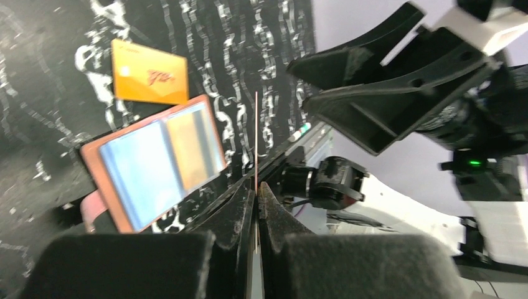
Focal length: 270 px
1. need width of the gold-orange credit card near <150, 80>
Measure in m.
Around 0.055 m
